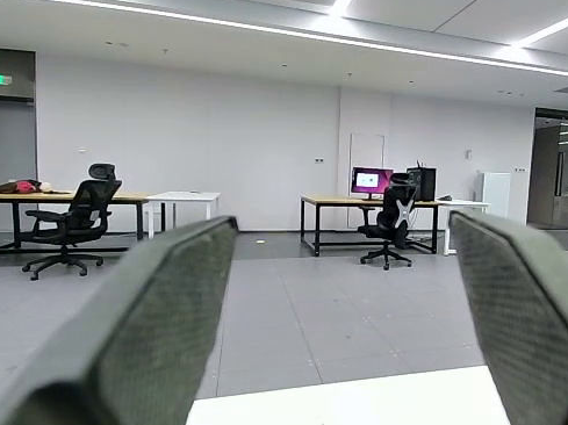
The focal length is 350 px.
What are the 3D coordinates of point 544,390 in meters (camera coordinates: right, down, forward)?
(0.045, 0.031, 0.057)

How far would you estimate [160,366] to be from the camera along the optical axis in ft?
0.221

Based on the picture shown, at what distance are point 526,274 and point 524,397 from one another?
24 millimetres

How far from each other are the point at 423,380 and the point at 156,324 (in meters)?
0.474

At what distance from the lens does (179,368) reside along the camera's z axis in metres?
0.074

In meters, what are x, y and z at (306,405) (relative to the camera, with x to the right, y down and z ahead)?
(0.025, 0.217, 0.395)

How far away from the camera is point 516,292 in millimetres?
63

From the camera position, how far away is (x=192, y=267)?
0.078 meters

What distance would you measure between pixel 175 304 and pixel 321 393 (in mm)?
400

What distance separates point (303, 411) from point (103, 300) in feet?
1.269

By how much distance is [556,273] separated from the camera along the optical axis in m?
0.057

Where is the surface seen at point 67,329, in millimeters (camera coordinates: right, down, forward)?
(-33, 18, 58)

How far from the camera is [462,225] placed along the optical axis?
3.31 inches

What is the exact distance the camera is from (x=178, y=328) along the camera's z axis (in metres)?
0.073

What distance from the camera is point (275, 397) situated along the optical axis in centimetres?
40.9

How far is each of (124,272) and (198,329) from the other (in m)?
0.022

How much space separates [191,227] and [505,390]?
0.078 m

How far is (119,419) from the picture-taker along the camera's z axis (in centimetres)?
5.7
